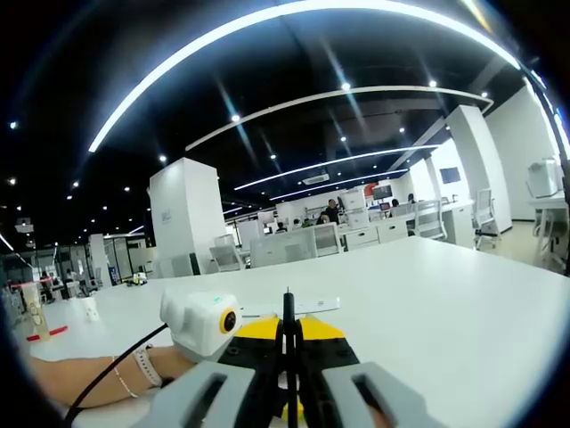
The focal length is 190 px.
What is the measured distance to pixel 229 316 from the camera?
0.17 metres

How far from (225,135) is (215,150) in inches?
21.75

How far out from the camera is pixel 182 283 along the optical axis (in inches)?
36.96

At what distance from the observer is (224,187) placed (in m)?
5.40

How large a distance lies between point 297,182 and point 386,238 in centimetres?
354.2

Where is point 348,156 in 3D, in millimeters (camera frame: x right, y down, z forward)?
(1760, -2047, 4939)

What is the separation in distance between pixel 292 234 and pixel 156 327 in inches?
34.90

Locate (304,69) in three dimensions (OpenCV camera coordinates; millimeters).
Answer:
(227, -2149, 1886)

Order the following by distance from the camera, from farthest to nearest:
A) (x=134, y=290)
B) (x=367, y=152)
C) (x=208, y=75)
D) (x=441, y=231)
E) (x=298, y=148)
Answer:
(x=367, y=152) → (x=298, y=148) → (x=441, y=231) → (x=208, y=75) → (x=134, y=290)

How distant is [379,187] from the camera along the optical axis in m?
4.80

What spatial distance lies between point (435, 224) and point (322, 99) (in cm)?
260.0

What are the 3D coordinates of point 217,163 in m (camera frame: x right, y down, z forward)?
(-1.667, -1.530, 4.096)

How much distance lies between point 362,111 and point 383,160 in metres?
2.70

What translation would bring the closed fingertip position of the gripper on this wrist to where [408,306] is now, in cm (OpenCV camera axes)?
(20.5, 8.5, 13.7)

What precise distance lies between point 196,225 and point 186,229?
193 mm

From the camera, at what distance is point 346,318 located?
0.992 ft

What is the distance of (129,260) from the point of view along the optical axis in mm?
6578

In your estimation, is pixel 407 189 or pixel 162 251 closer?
pixel 162 251

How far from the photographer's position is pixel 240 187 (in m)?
5.45

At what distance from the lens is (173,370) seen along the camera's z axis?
133mm

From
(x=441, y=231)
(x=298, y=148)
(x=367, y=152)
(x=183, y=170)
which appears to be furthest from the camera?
(x=367, y=152)

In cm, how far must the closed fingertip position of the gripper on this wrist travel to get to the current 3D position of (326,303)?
29.2

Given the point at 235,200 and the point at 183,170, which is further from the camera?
the point at 235,200

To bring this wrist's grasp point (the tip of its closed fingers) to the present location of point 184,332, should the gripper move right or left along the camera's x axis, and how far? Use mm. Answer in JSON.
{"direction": "left", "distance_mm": 111}

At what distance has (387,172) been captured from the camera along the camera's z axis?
5.29m

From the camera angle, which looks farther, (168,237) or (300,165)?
(300,165)

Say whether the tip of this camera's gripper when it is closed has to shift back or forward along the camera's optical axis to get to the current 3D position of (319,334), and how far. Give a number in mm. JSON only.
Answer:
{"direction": "back", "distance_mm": 41}
